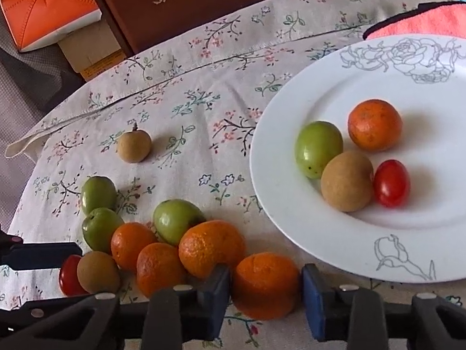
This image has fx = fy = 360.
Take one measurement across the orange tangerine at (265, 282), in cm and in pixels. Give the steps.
Physical size ≈ 2.7 cm
Endpoints: (265, 252), (267, 320)
Size in the image = √((267 - 265)² + (320 - 252)²) = 68 px
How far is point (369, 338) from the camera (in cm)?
7.0
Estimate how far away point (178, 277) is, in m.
0.171
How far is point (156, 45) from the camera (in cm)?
37.0
